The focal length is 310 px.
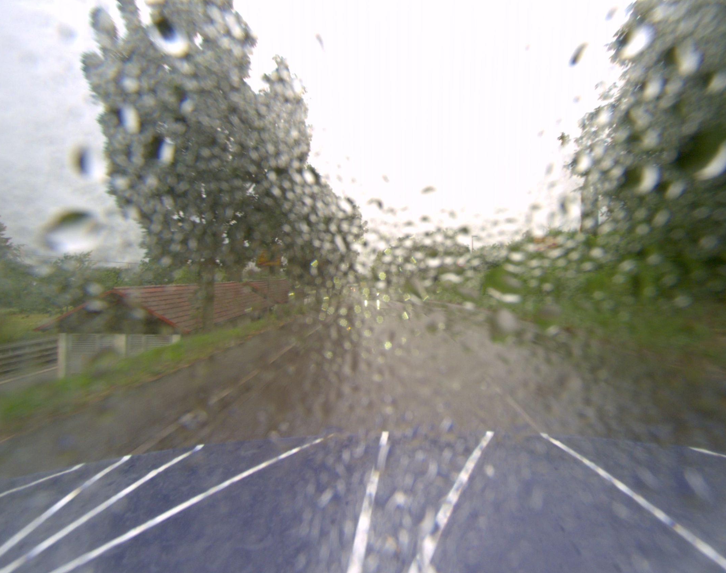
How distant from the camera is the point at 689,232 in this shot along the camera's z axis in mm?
5592

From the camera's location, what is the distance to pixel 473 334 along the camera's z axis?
9.01m

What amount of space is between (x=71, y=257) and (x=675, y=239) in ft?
150

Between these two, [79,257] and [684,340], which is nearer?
[684,340]

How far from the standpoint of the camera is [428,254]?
60.2 m

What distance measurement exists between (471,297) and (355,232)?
12701mm

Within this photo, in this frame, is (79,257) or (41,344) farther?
(79,257)

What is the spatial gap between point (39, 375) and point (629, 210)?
1049 inches

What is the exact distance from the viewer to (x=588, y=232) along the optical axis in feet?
87.5

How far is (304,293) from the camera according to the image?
1410 inches

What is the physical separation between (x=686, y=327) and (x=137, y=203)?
12.1 metres

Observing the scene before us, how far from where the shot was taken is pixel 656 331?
6164 mm

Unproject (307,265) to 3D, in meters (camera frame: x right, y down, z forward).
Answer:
(-3.22, -1.30, 18.75)

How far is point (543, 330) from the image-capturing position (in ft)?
30.4

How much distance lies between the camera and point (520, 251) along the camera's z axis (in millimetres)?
29692

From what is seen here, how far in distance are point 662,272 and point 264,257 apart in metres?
12.7

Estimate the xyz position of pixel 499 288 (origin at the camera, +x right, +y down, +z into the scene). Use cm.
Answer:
(725, 11, 1583)

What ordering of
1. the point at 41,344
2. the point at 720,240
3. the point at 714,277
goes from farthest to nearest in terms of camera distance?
the point at 41,344 > the point at 714,277 > the point at 720,240

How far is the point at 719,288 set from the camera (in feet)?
20.2

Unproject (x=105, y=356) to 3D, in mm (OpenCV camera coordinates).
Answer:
(-10675, 2893, 13901)

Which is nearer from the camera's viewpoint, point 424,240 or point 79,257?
point 79,257

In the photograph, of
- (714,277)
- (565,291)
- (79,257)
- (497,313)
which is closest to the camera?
(714,277)

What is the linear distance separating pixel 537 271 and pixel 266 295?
69.3 ft
